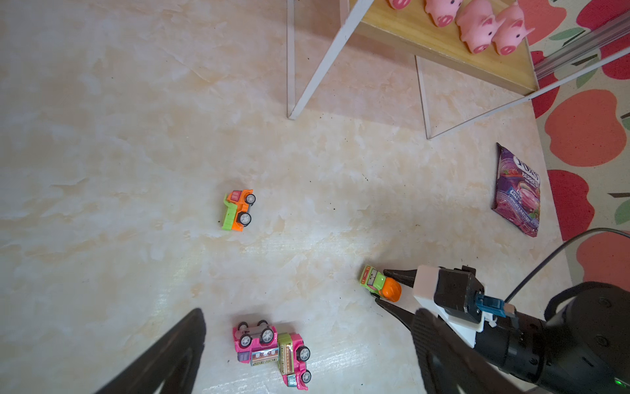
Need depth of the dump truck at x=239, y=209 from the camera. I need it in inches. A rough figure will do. 10 in.
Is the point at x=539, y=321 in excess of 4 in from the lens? Yes.
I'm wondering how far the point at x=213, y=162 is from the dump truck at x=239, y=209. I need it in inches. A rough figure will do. 3 in.
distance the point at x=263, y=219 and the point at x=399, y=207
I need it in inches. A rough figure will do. 9 in.
